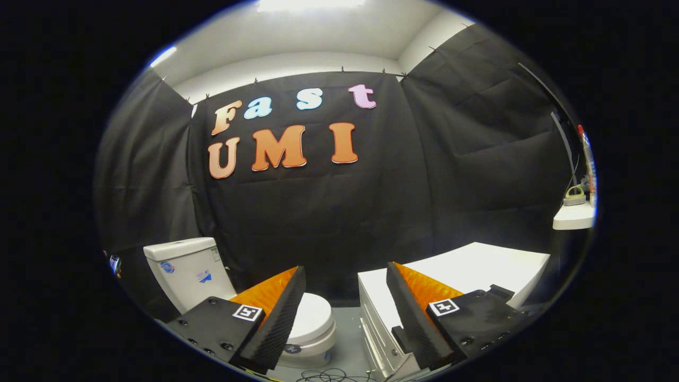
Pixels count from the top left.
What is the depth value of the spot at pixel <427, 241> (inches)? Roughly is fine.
Approx. 48 in
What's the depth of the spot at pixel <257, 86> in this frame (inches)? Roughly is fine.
Approx. 47 in
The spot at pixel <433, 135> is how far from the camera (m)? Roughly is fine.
Approx. 1.15 m
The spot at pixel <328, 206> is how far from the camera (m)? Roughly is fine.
Approx. 1.22 m
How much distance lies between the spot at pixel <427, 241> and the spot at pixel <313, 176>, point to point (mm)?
Approx. 1067 mm
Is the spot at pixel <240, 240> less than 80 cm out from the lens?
No
